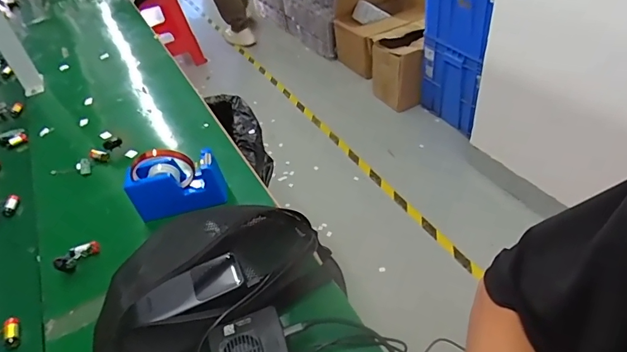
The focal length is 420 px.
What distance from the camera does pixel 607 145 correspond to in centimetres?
122.5

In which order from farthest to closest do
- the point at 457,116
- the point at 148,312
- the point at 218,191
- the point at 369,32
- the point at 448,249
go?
the point at 369,32 > the point at 457,116 > the point at 448,249 > the point at 218,191 > the point at 148,312

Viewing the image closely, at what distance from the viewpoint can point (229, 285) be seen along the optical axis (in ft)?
1.65

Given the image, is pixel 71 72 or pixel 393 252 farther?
pixel 393 252

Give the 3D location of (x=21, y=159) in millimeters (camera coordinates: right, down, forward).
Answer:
(-588, -33, 848)

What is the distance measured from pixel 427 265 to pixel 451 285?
0.361 ft

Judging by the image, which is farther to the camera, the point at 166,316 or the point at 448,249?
the point at 448,249

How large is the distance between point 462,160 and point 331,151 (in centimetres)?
54.9

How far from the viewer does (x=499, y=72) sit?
1306 mm

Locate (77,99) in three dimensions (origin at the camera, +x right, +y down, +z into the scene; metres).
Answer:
(-0.546, -0.178, 0.972)

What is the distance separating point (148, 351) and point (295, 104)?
1.78 meters

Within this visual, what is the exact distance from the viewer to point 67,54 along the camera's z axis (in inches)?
45.38

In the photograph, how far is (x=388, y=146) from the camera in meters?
1.90

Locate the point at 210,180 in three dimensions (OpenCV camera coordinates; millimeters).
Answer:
(-155, 7, 632)

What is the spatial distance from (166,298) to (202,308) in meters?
0.04

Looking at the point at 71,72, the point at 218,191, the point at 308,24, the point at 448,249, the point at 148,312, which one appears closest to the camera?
the point at 148,312

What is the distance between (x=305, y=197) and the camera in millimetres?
1663

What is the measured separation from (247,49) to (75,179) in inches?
86.55

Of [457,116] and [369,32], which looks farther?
[369,32]

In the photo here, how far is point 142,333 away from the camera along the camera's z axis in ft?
1.47

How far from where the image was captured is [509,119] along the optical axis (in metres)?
1.33

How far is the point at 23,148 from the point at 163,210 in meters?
0.45

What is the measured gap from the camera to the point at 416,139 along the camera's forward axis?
1.84m
